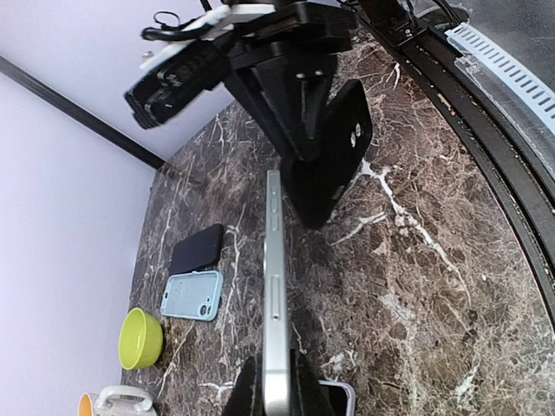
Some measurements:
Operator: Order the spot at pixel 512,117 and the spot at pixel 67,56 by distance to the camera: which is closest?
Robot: The spot at pixel 512,117 is the nearer one.
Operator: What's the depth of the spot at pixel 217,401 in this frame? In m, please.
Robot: 0.324 meters, roughly.
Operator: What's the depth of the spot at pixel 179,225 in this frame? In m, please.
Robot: The camera is 0.600 meters from the spot at pixel 179,225.
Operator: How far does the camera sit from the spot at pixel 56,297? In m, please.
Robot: Close to 0.517 meters.
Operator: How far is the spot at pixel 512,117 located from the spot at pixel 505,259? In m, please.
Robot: About 0.149 meters.
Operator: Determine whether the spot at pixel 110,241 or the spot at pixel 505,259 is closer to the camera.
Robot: The closer one is the spot at pixel 505,259.
